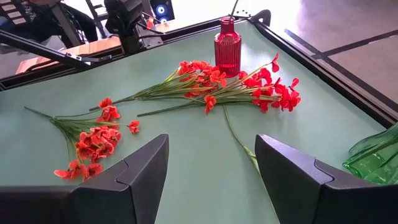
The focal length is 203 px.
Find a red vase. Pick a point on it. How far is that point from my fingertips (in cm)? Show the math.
Where the fingertips would meet: at (218, 145), depth ~ 10.9 cm
Red vase: at (227, 46), depth ~ 43.0 cm
Forward = object depth - fingertip depth = 43.0 - 10.9 = 32.1 cm
Right of the fingertips ~ 5.1 cm
Down from the fingertips ~ -15.6 cm
Straight-line distance = sqrt(forward**2 + right**2 + down**2) = sqrt(32.1**2 + 5.1**2 + (-15.6)**2) = 36.1 cm
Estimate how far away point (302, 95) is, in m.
0.417
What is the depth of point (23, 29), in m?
1.587
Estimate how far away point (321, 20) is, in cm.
231.7
